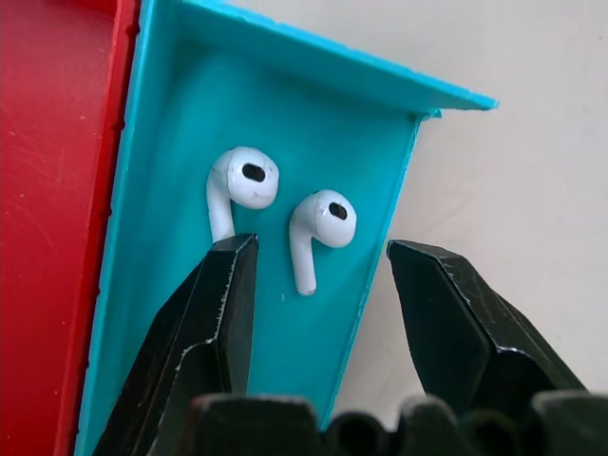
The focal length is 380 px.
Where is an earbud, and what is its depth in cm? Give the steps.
Position in the image: (243, 176)
Opposite edges: (209, 210), (270, 159)
Size in the image = sqrt((270 - 209)^2 + (210 - 159)^2) = 80 px
Actual size: about 2.1 cm
Distance = focal length * actual size / size in the image = 380 * 2.1 / 80 = 10.0 cm
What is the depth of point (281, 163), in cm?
10.5
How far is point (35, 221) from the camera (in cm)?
9.5
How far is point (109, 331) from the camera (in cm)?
8.0
